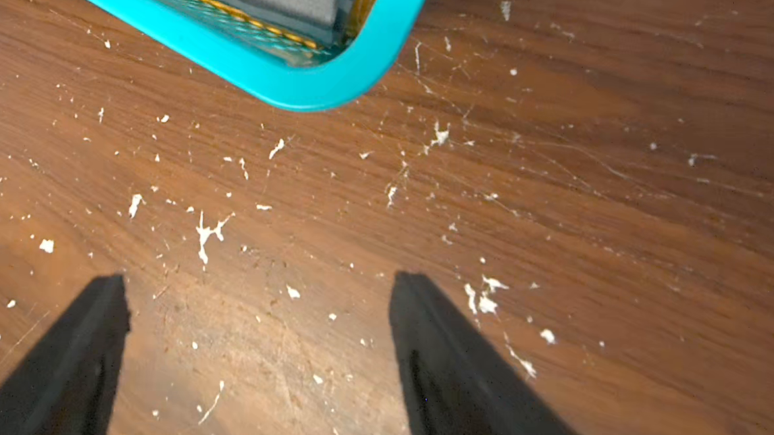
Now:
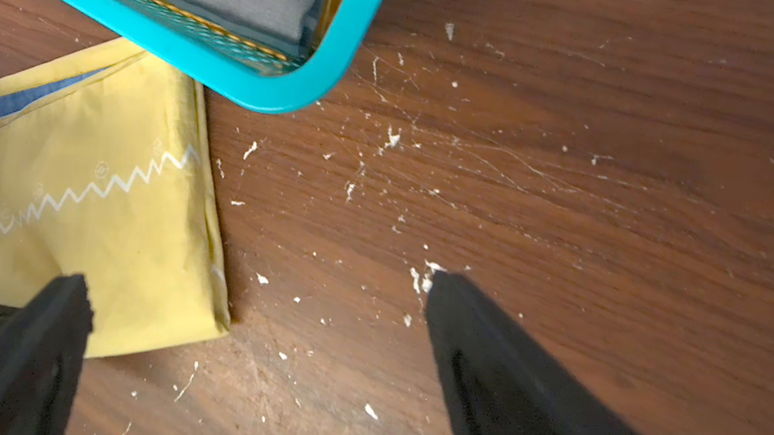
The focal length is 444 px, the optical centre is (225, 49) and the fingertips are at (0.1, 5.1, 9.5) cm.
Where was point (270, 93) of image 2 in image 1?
[300, 87]
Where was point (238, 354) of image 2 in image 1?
[268, 375]
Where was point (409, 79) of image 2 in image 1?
[458, 67]
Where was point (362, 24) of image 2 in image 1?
[412, 7]
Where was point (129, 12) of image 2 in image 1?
out of view
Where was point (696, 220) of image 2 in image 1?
out of view
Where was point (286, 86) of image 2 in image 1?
[319, 79]
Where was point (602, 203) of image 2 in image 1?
[704, 212]
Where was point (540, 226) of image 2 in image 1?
[623, 238]
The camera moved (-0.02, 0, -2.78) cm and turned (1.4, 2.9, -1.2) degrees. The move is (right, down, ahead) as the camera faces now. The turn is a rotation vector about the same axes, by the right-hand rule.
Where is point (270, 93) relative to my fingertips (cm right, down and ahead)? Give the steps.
In image 1: (300, 87)
Lens distortion: small
Corrected for the turn = (300, 87) rotated by (-1.4, -2.9, 1.2) degrees = (276, 99)
Disparity in x = 276 - 270 = 6 px, too small to triangulate
Depth: about 17.7 cm
Right of the camera: about 1.8 cm
Down from the camera: about 1.6 cm
From the fingertips = (right, down, depth) - fingertips = (1.8, 1.6, 17.7) - (0.1, 5.1, 9.5) = (1.7, -3.5, 8.2) cm
Between the fingers? no
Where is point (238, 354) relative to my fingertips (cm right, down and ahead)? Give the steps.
In image 1: (268, 375)
Lens distortion: small
Corrected for the turn = (268, 375) rotated by (-1.4, -2.9, 1.2) degrees = (239, 392)
Disparity in y = 392 - 354 = 38 px
Pixels from centre = 392 - 49 = 343 px
Depth = (focal length * move down - pixels from centre * move ahead) / disparity = (444 * 0 - 343 * (-2.78)) / 38 = (0 - (-953.54)) / 38 = 953.54 / 38 = 25.1 cm
Right of the camera: about 0.7 cm
Down from the camera: about 16.1 cm
From the fingertips = (right, down, depth) - fingertips = (0.7, 16.1, 25.1) - (0.1, 5.1, 9.5) = (0.6, 11.0, 15.6) cm
Between the fingers? no
